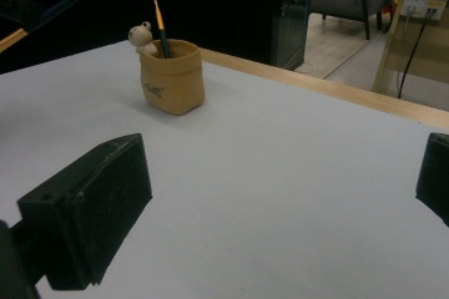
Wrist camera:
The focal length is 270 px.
depth from camera for the cup at (172, 77)
Roughly is fine.
Answer: The cup at (172, 77) has a depth from the camera of 33 cm.
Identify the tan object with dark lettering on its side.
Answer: It is a small pot-like holder, such as a pencil cup.
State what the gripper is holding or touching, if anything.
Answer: The gripper is open and isn't holding anything.
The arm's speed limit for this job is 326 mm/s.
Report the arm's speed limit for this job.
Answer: 326 mm/s
Does the width of the cup at (172, 77) exceed 3.6 cm?
Answer: yes
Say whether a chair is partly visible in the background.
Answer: Yes, it is.
